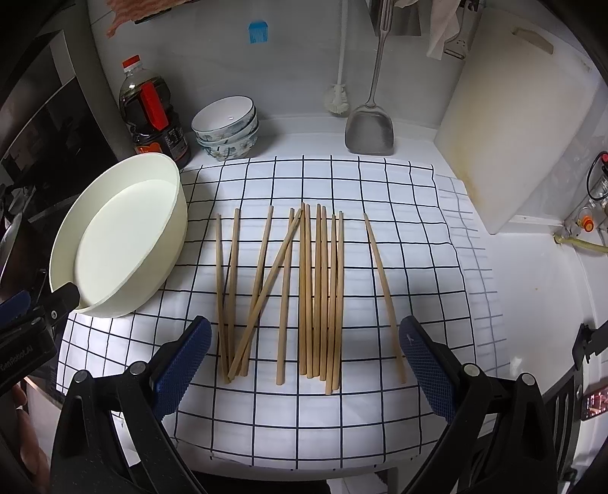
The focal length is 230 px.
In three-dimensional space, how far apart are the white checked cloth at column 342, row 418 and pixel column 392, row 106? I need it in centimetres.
Just about 54.9 cm.

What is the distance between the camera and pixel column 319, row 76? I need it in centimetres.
Around 34.2 cm.

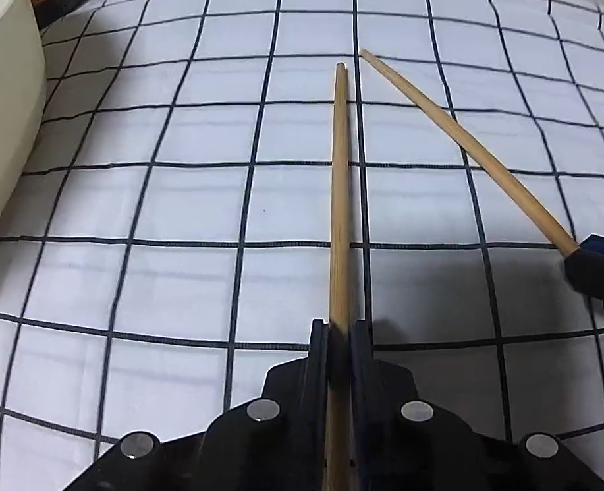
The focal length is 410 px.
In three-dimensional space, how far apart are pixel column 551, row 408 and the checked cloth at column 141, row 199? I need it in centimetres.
Just about 18.3 cm.

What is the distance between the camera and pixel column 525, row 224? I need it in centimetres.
Around 15.3 cm.

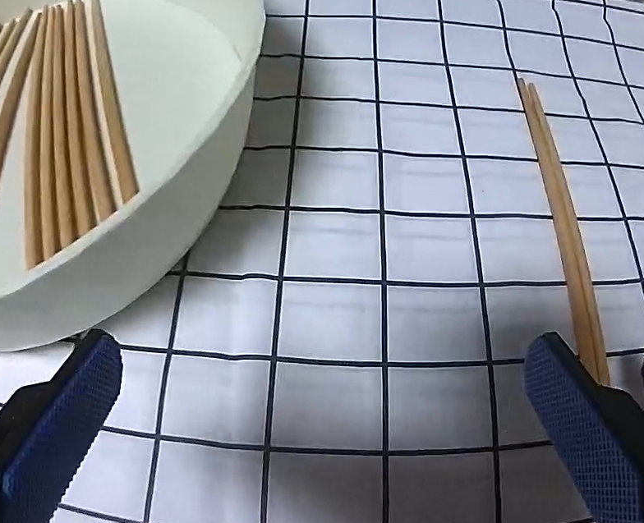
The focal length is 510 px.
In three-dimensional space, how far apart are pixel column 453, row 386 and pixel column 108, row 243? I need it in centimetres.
Just about 15.0 cm.

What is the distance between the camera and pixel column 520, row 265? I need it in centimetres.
Around 23.7 cm.

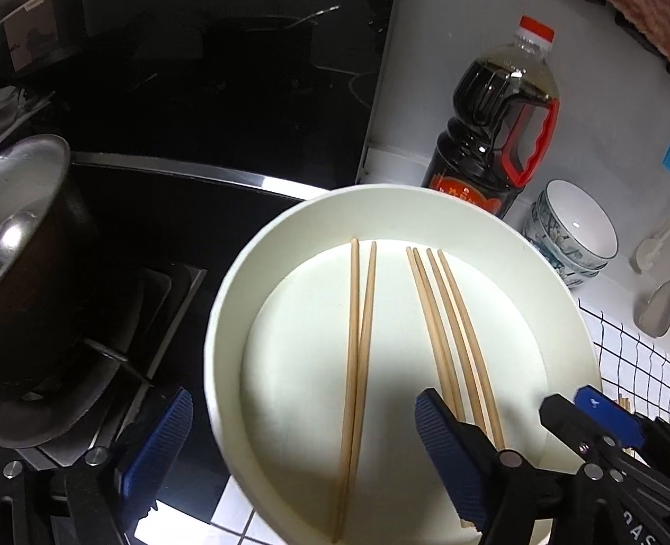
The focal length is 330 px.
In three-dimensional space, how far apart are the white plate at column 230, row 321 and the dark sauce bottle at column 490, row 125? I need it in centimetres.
Just about 25.7 cm.

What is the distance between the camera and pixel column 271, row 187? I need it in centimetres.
Around 35.7 cm.

